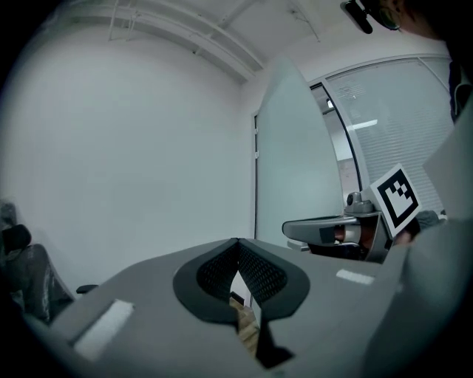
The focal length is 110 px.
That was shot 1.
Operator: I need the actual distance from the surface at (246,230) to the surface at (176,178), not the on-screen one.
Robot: 761 mm
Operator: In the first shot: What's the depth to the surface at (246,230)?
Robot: 1002 mm
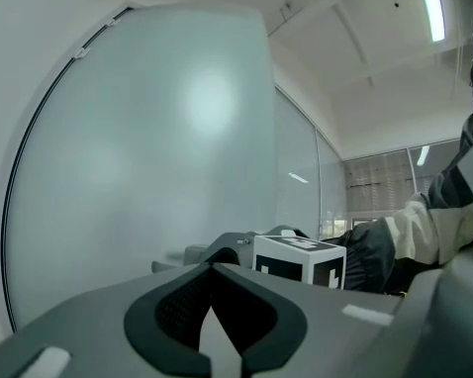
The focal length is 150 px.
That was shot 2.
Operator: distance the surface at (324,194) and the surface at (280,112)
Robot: 992 mm
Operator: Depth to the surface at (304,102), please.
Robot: 1493 mm
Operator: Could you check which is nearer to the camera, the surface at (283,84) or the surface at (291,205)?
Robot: the surface at (291,205)
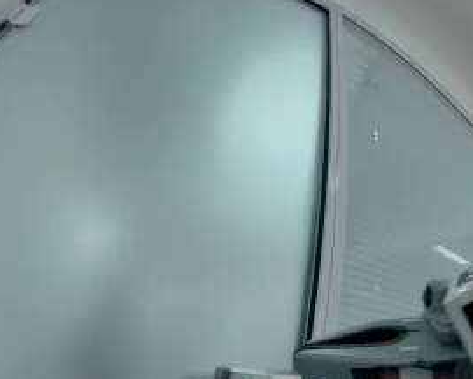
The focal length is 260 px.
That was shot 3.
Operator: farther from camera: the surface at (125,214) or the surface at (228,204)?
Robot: the surface at (228,204)
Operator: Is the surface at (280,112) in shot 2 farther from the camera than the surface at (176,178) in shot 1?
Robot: yes
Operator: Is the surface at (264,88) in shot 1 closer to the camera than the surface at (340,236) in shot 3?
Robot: no
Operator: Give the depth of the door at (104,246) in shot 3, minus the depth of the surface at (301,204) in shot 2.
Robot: -762 mm
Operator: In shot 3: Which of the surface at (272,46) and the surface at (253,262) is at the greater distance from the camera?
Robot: the surface at (272,46)
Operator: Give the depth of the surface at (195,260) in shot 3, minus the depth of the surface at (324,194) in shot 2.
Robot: -1109 mm
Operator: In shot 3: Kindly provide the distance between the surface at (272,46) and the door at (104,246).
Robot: 677 mm
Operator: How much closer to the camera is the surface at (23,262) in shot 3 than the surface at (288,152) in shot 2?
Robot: 750 mm
